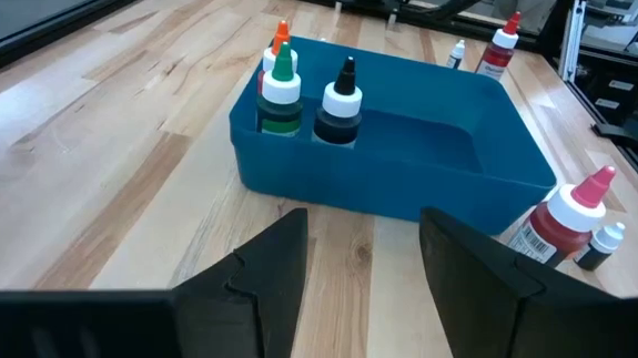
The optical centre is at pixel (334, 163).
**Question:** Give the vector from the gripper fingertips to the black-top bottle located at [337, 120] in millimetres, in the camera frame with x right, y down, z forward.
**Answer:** (-8, -49, 145)

